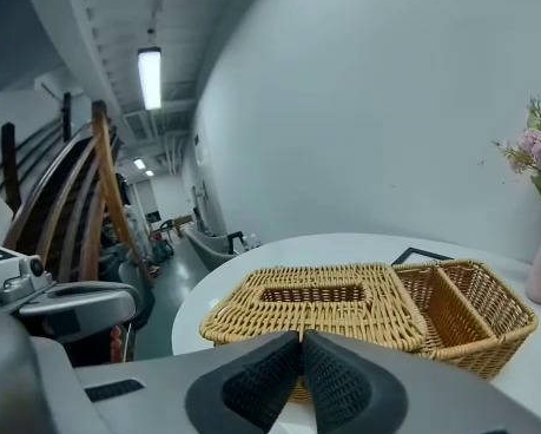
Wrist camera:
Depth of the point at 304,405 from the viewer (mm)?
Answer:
128 millimeters
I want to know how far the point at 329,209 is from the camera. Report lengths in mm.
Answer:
743 millimeters
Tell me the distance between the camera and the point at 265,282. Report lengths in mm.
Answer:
212 millimeters
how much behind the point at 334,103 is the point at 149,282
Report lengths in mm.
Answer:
1594 millimeters
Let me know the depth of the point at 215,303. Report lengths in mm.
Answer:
350 millimeters
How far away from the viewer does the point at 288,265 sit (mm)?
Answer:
440 millimeters
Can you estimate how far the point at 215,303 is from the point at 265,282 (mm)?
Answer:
205 millimeters
